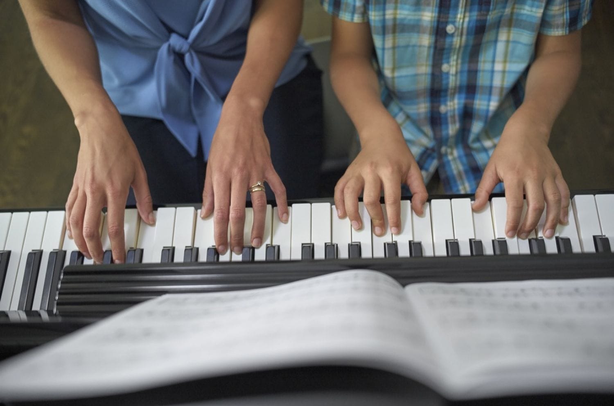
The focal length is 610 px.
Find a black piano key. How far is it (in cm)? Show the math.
Location: (52, 278)
Edge pixels: (45, 310), (58, 250)
Size in pixels = √((58 − 45)² + (310 − 250)²) = 61 px
True size ≈ 6.8 cm
Distance = focal length × true size ÷ size in pixels = 610 × 6.8 ÷ 61 = 68.0 cm
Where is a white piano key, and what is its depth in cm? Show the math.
Location: (46, 247)
Edge pixels: (33, 310), (59, 210)
Size in pixels = √((59 − 33)² + (310 − 210)²) = 103 px
True size ≈ 11.8 cm
Distance = focal length × true size ÷ size in pixels = 610 × 11.8 ÷ 103 = 69.9 cm
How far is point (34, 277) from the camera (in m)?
0.676
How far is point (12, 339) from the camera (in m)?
0.562
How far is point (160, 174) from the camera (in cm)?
88.3
